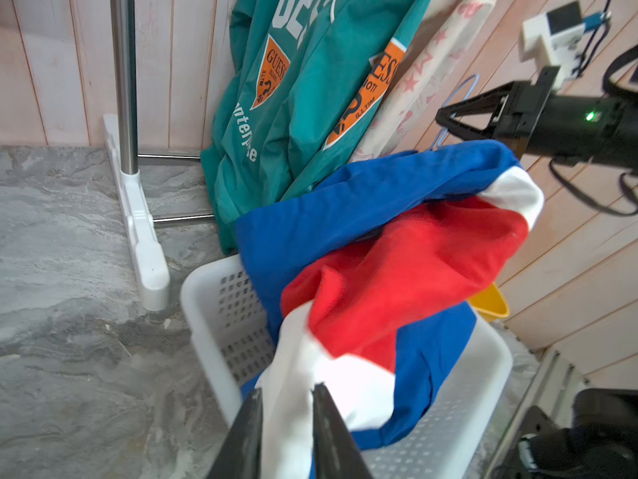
Q: What's the depth of point (546, 456) in this frame? I need it in centimetres. Number only.
A: 38.3
Q: If I'm looking through this camera, how far away is point (331, 455)? I need it in centimetres. Number only.
A: 6.4
Q: Give me the range from the camera to point (131, 441). I need it in centimetres. Number only.
A: 22.4
Q: Tell me: point (21, 224) or point (520, 430), which is nearer the camera?
A: point (21, 224)
